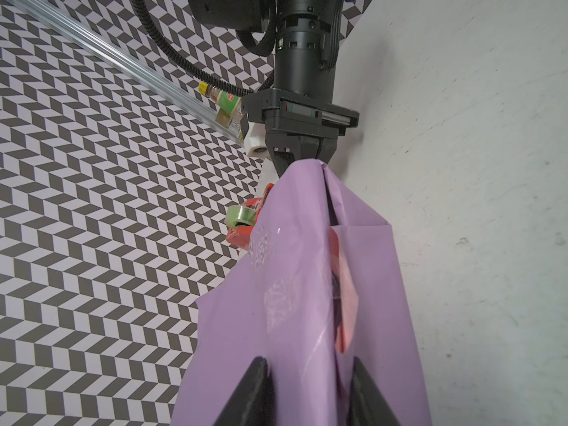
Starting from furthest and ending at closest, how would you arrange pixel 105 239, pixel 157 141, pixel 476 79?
pixel 157 141 > pixel 105 239 > pixel 476 79

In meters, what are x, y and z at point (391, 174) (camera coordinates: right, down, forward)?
(0.089, -0.029, 0.194)

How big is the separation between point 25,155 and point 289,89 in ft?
1.777

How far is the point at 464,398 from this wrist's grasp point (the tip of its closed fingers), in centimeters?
7.6

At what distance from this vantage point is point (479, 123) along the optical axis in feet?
0.471

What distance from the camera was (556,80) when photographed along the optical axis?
0.115 metres

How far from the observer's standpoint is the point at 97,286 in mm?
437

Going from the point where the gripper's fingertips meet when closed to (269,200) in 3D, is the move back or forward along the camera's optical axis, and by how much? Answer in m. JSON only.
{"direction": "forward", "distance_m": 0.056}

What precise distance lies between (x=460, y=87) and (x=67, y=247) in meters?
0.593

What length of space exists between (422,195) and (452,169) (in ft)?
0.074

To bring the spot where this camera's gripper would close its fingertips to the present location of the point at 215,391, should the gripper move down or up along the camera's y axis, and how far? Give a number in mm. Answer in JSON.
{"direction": "down", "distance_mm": 44}

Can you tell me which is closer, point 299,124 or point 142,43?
point 299,124

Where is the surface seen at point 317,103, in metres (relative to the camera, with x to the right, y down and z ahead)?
(0.031, -0.089, 0.213)

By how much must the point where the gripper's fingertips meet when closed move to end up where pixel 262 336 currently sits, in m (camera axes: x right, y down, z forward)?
(-0.015, 0.000, 0.023)

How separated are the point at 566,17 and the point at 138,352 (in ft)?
1.963

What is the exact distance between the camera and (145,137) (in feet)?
2.031

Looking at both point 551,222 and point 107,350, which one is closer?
point 551,222

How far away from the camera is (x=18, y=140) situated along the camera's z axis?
47.8 centimetres

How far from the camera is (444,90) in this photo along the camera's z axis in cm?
18.0

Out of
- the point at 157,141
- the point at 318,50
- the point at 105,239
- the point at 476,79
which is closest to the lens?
the point at 476,79

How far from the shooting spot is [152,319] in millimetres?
451

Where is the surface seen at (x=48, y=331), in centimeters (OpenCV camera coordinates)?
(-36.4, 17.2, 38.4)

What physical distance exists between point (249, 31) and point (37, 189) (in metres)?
0.485

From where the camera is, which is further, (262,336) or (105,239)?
(105,239)

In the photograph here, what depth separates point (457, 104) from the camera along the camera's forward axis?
16.4 centimetres

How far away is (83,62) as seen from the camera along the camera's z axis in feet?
2.046

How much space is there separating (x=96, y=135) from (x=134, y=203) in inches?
6.61
